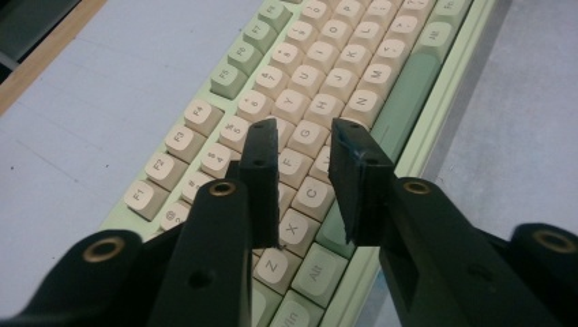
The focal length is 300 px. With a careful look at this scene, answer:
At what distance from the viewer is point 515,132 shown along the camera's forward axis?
157 mm

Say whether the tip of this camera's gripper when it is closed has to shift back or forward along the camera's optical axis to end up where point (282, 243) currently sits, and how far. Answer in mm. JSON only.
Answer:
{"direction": "forward", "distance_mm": 29}

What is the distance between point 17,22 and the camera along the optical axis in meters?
1.209

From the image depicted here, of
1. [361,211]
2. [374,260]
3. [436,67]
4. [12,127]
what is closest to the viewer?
[361,211]

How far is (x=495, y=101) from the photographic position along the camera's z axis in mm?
168

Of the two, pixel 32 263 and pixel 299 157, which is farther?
pixel 32 263

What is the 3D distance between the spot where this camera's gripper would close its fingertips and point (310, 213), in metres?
0.043

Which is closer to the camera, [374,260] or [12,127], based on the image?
[374,260]

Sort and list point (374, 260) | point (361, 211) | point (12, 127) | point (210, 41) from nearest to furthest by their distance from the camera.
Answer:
point (361, 211)
point (374, 260)
point (210, 41)
point (12, 127)

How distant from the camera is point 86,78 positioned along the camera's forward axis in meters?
0.286

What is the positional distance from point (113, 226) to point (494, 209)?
0.659ft

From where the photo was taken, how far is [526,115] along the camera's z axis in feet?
0.524

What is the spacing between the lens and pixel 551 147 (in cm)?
15.0

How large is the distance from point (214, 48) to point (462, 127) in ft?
0.657

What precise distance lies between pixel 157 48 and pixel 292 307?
25.9 centimetres

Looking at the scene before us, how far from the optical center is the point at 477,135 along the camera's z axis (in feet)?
0.532

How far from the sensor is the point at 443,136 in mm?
167

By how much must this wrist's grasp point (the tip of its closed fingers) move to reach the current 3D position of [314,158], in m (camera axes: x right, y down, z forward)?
(0.008, 0.002, 0.047)

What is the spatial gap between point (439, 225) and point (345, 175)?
0.034 m

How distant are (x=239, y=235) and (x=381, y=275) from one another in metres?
0.108

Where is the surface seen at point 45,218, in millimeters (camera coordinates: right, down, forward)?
(-185, 42, 222)

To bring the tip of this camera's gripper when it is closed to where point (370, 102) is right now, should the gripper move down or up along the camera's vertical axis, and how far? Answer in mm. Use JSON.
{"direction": "up", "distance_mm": 27}

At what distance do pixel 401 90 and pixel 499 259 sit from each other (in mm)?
117

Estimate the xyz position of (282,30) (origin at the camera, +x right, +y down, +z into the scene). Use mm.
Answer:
(-4, -88, 195)

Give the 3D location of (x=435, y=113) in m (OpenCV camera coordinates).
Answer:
(0.076, -0.026, 0.153)

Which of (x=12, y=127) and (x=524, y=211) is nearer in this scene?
(x=524, y=211)

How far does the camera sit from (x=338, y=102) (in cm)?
16.1
